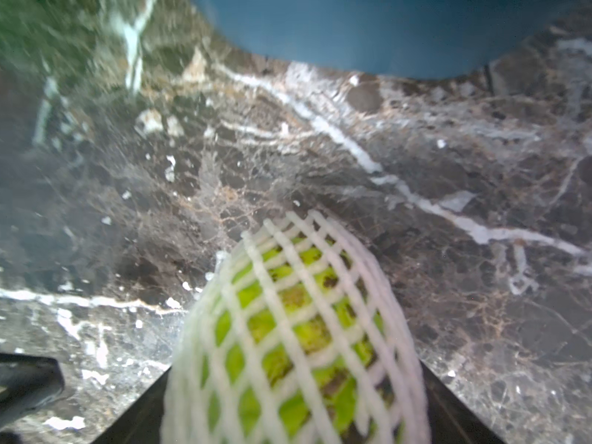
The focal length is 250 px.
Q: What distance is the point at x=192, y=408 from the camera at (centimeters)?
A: 5.9 cm
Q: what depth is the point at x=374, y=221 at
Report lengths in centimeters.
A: 11.7 cm
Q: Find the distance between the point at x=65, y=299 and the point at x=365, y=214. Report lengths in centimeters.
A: 18.7 cm
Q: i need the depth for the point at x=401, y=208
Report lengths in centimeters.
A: 11.5 cm
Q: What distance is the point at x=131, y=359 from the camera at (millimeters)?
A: 148 mm
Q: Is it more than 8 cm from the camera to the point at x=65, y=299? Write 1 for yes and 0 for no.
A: 1
